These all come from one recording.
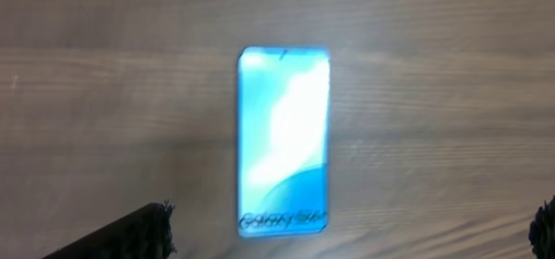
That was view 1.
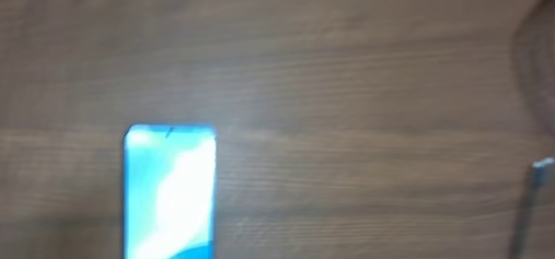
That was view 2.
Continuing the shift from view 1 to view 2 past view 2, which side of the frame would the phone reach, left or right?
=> left
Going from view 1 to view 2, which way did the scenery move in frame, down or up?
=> down
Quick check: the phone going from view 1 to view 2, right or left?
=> left
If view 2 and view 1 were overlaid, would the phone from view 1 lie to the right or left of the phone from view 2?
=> right
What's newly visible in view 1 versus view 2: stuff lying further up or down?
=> down
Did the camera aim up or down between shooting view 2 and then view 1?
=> down
